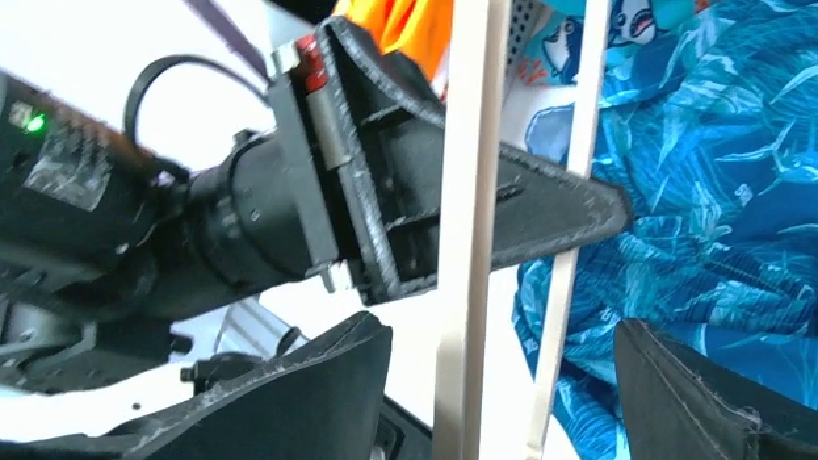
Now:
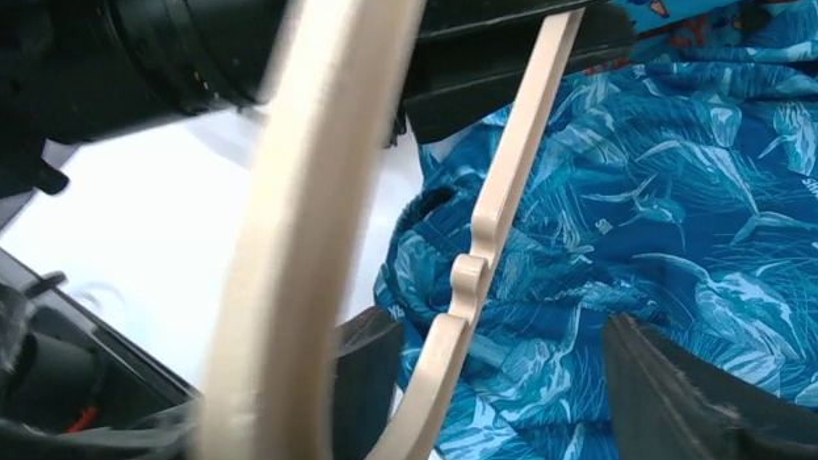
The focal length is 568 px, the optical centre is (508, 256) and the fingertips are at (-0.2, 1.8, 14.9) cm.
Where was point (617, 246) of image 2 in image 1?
[759, 221]
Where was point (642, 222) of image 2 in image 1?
[784, 187]
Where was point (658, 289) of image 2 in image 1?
out of view
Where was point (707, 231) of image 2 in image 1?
out of view
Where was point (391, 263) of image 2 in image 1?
[520, 295]
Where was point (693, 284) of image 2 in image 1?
out of view
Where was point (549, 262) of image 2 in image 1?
[671, 268]
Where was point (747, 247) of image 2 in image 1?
out of view
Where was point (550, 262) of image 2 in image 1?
[673, 268]
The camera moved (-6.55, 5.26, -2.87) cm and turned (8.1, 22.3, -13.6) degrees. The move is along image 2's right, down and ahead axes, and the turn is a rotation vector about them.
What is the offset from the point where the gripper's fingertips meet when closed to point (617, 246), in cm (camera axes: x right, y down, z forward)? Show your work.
Same point in image 1: (759, 221)
Lens distortion: small
Corrected for the turn = (759, 221) rotated by (-8.1, -22.3, 13.6) degrees = (518, 332)
Shift in x = 518 - 617 = -99 px
Pixels from centre = 518 - 508 = 10 px
Depth = (focal length * move right - pixels from centre * move ahead) / shift = (568 * (-6.55) - 10 * (-2.87)) / (-99) = (-3720.4 - (-28.7)) / (-99) = -3691.7 / (-99) = 37.3 cm
Right of the camera = (x - centre x) * depth / focal length = (617 - 508) * 37.3 / 568 = 7.2 cm
Down from the camera = (y - centre y) * depth / focal length = (246 - 256) * 37.3 / 568 = -0.7 cm
From the fingertips = (right, down, depth) - fingertips = (7.2, -0.7, 37.3) - (-0.2, 1.8, 14.9) = (7.4, -2.5, 22.4) cm
Between the fingers? no
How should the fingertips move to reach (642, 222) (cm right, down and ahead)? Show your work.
Same point in image 1: (784, 187)
Lens distortion: small
Corrected for the turn = (784, 187) rotated by (-8.1, -22.3, 13.6) degrees = (544, 306)
Shift in x = 544 - 642 = -98 px
Pixels from centre = 544 - 508 = 36 px
Depth = (focal length * move right - pixels from centre * move ahead) / shift = (568 * (-6.55) - 36 * (-2.87)) / (-98) = (-3720.4 - (-103.32)) / (-98) = -3617.08 / (-98) = 36.9 cm
Right of the camera = (x - centre x) * depth / focal length = (642 - 508) * 36.9 / 568 = 8.7 cm
Down from the camera = (y - centre y) * depth / focal length = (222 - 256) * 36.9 / 568 = -2.2 cm
From the fingertips = (right, down, depth) - fingertips = (8.7, -2.2, 36.9) - (-0.2, 1.8, 14.9) = (8.9, -4.0, 22.0) cm
Between the fingers? no
